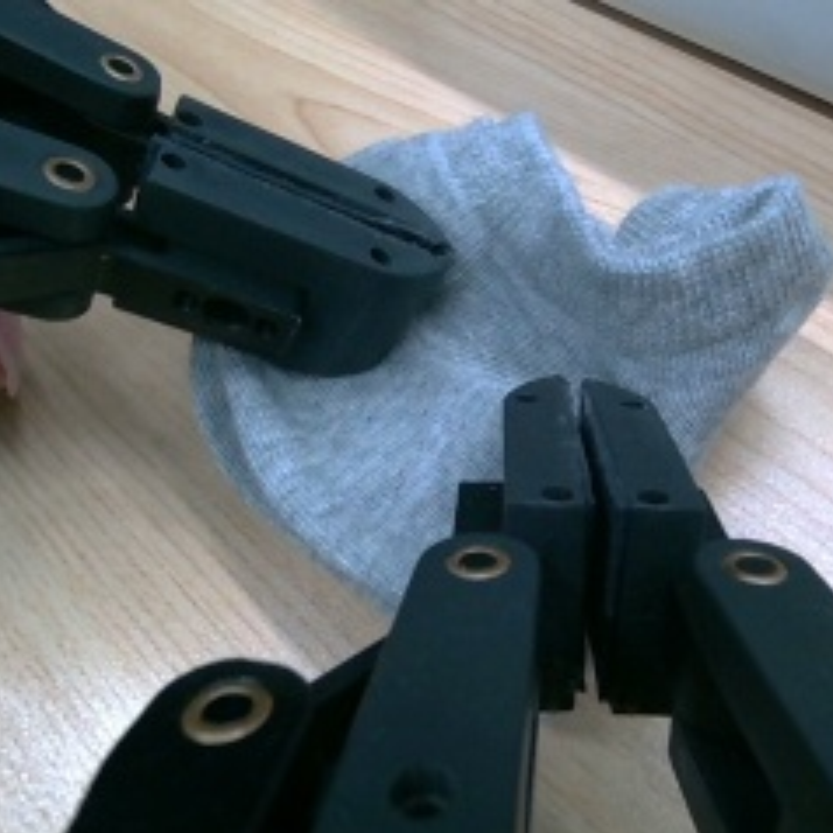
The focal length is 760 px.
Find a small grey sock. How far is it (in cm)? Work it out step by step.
Pixel: (656, 306)
Edges: (217, 455), (792, 181)
Apparent size = sqrt((792 - 217)**2 + (455 - 181)**2) = 637 px
Physical size ~ 8.0 cm
Depth = focal length * physical size / apparent size = 760 * 8.0 / 637 = 9.5 cm
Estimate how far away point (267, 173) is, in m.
0.091
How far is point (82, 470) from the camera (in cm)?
12.8
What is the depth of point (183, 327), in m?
0.097
